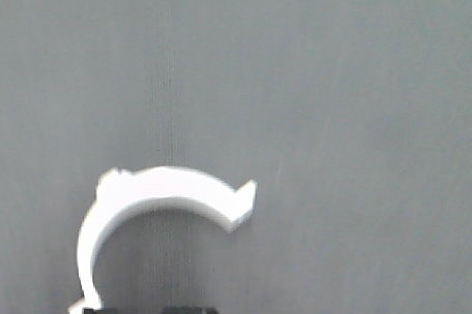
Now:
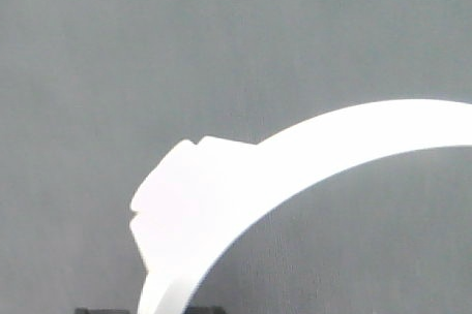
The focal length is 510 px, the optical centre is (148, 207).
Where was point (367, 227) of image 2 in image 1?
[289, 78]
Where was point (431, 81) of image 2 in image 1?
out of view
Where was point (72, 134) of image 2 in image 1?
out of view
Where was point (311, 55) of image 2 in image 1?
out of view
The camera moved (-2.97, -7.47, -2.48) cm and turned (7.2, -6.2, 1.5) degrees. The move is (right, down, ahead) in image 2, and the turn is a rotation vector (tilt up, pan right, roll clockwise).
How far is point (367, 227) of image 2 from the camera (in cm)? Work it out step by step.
Same point in image 1: (289, 78)
Lens distortion: small
With the camera's turn undone = (289, 78) rotated by (-7.2, 6.2, -1.5) degrees = (344, 137)
Shift in y = 137 - 227 = -90 px
Pixels from centre = 137 - 207 = -70 px
Depth = (focal length × move down - pixels from centre × move ahead) / shift = (510 × (-7.47) - (-70) × (-2.48)) / (-90) = (-3809.7 - 173.6) / (-90) = -3983.3 / (-90) = 44.3 cm
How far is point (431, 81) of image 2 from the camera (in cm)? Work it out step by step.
Same point in image 1: out of view, so can't triangulate
Estimated depth ≈ 51.4 cm
